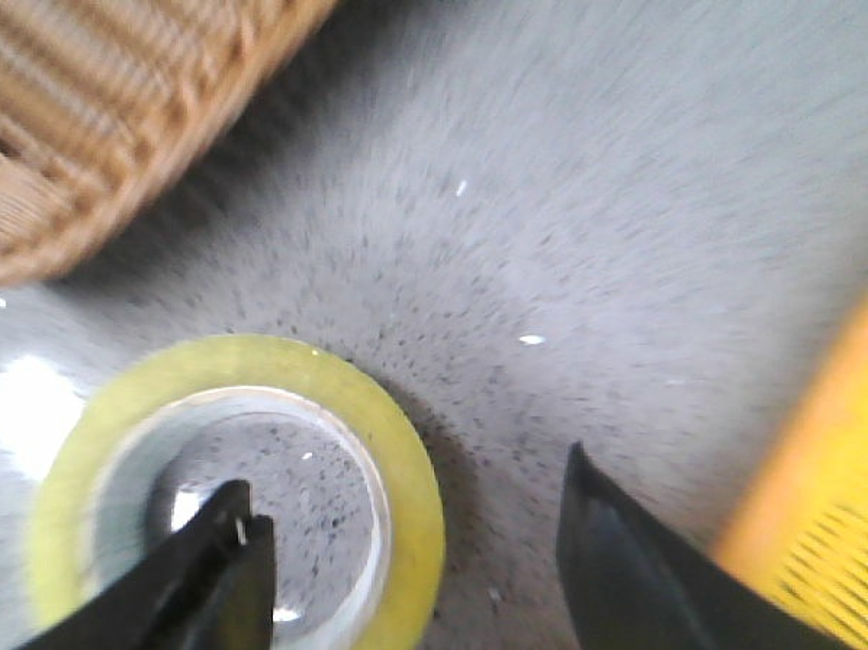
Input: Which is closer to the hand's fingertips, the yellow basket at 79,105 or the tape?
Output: The answer is the tape.
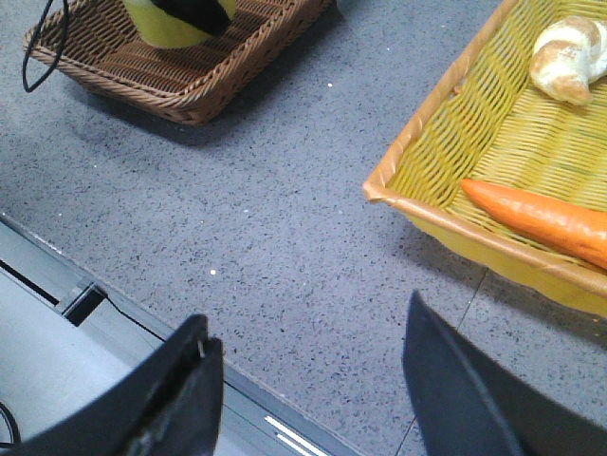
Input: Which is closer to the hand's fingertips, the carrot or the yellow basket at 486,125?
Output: The answer is the carrot.
